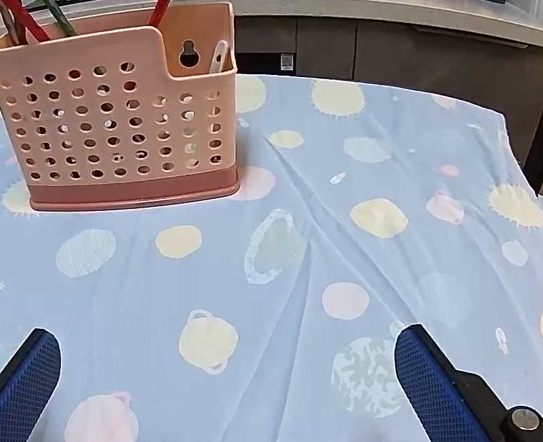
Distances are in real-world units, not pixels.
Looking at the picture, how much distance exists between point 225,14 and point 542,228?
0.325 meters

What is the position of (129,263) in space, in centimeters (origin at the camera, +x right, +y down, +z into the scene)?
(-9.8, 3.0, 27.5)

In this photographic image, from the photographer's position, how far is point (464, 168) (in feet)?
1.250

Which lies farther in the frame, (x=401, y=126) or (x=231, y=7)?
(x=401, y=126)

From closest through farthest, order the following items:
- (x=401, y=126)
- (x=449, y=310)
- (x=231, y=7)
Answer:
(x=449, y=310)
(x=231, y=7)
(x=401, y=126)

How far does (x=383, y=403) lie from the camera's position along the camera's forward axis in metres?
0.206

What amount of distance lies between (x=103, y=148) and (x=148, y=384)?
0.174m

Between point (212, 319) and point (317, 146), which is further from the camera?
point (317, 146)

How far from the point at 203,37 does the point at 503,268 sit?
293 millimetres

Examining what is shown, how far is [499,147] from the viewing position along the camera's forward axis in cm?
41.6

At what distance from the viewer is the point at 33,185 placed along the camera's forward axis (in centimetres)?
30.5

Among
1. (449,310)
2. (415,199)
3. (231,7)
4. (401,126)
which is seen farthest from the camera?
(401,126)

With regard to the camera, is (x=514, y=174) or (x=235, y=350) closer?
(x=235, y=350)

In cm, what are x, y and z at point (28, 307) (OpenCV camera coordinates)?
(-16.1, 5.9, 23.9)

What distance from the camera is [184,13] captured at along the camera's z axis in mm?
286

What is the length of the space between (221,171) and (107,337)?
158 mm

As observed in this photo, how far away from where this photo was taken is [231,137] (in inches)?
12.31

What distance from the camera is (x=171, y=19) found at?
0.945ft

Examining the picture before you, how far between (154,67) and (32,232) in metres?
0.165

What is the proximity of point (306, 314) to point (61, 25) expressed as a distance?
0.280 m

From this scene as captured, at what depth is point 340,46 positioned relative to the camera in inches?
30.18

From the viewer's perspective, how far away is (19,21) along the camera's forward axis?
0.675 feet

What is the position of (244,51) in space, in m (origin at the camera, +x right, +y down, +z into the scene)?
(-0.049, -0.335, 0.775)
